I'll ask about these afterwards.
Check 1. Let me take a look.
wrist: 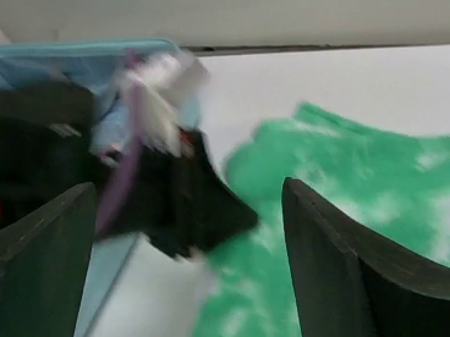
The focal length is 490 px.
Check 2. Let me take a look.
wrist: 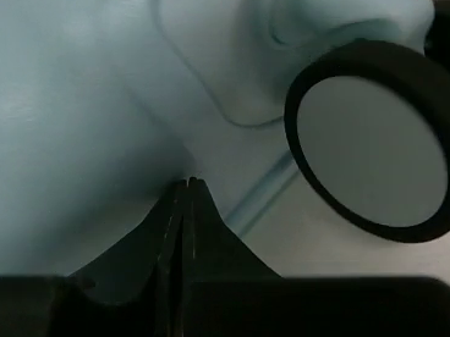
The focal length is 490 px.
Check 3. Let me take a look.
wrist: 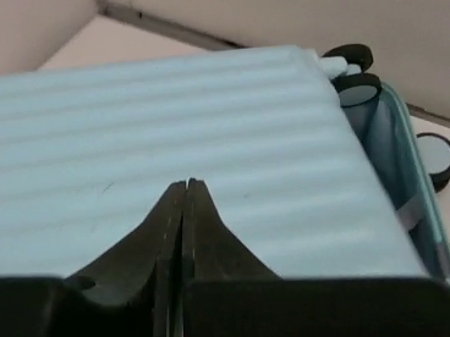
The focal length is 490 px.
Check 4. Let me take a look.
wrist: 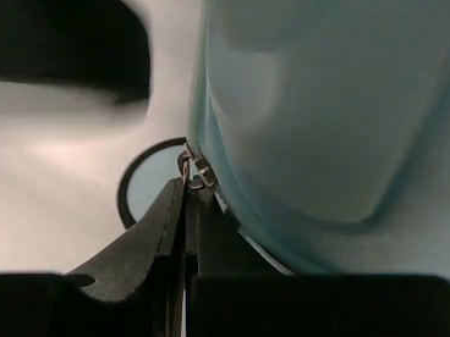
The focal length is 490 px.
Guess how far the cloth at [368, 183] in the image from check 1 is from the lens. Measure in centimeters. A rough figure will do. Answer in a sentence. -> Looking through the camera, the cloth at [368, 183] in the image from check 1 is about 45 cm away.
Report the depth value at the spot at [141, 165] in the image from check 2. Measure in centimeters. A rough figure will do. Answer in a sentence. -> The image puts the spot at [141, 165] in the image from check 2 at a depth of 14 cm.
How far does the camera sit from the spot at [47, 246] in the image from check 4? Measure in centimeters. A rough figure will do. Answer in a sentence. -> The spot at [47, 246] in the image from check 4 sits 25 cm from the camera.
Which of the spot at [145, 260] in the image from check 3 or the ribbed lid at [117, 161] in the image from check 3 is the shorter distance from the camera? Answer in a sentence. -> In the depth comparison of the spot at [145, 260] in the image from check 3 and the ribbed lid at [117, 161] in the image from check 3, the closer one is the spot at [145, 260] in the image from check 3.
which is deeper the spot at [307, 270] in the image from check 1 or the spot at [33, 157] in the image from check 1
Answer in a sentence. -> Of the two, the spot at [307, 270] in the image from check 1 and the spot at [33, 157] in the image from check 1, the farther is the spot at [33, 157] in the image from check 1.
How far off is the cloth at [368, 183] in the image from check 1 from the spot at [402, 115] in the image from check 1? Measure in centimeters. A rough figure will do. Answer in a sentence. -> The spot at [402, 115] in the image from check 1 and the cloth at [368, 183] in the image from check 1 sit about 17 cm from each other.
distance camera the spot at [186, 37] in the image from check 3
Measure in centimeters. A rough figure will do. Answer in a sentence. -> The distance from the camera to the spot at [186, 37] in the image from check 3 is 81 cm.
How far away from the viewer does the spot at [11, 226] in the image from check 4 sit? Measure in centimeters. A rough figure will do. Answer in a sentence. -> The depth at the spot at [11, 226] in the image from check 4 is 26 cm.
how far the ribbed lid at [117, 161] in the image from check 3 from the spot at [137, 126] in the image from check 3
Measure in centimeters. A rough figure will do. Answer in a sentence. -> Between the ribbed lid at [117, 161] in the image from check 3 and the spot at [137, 126] in the image from check 3, the distance is 4 cm.
